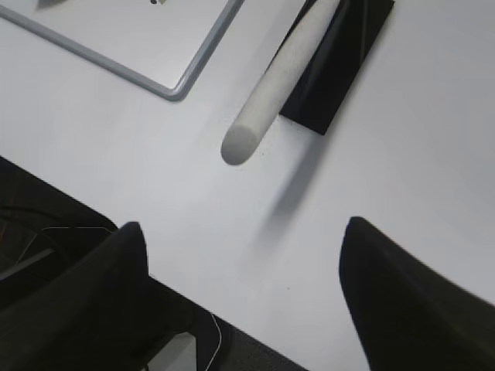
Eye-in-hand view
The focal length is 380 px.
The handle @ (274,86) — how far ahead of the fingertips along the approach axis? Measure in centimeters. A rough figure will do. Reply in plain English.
To be level with the handle @ (274,86), the gripper must still advance 10cm.

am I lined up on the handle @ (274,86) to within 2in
yes

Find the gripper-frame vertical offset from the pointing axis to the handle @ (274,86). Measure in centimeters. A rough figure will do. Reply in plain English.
The gripper's vertical error to the handle @ (274,86), expressed in its own frame, is 3cm up.

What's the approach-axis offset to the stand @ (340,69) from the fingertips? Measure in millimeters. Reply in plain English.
The approach depth from the fingertips to the stand @ (340,69) is about 249mm.

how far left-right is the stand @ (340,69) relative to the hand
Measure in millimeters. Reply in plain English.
To line the gripper up with the stand @ (340,69), it needs to move 91mm right.

